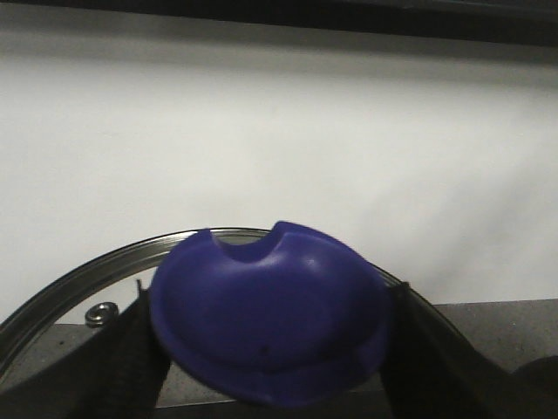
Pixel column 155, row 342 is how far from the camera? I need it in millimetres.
94 mm.
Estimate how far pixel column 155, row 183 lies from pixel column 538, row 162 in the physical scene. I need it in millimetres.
362 mm.
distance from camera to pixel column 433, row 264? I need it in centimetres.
46.8 cm.
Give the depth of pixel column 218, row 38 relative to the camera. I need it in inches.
12.2 in.
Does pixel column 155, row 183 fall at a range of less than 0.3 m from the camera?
No.
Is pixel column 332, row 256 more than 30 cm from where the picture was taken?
No.
